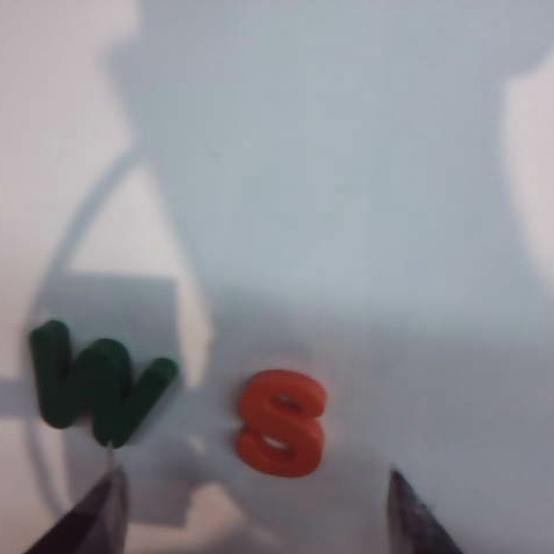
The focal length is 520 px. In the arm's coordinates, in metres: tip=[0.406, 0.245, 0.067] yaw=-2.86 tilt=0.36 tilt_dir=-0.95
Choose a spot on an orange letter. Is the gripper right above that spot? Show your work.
Orange letter: at (281, 404)
Where the gripper would land: (279, 419)
Error right in the picture ≈ 0.001 m
Error up in the picture ≈ 0.002 m
Picture right, in the arm's axes = (cos(yaw), sin(yaw)) = (cos(-2.86), sin(-2.86)) = (-0.961, -0.278)
Picture up, in the arm's axes = (-sin(yaw), cos(yaw)) = (0.278, -0.961)
Move = error right · picture right + error up · picture up = 0.001 · (-0.961, -0.278) + 0.002 · (0.278, -0.961) = (0.000, -0.002) m
Goal = tip + move = (0.406, 0.245) + (0.000, -0.002) = (0.406, 0.243) m
Distance to move = √(0.000² + (-0.002)²) = 0.002 m
Lined up (within 0.02 m)? 0.002 < 0.02, so yes
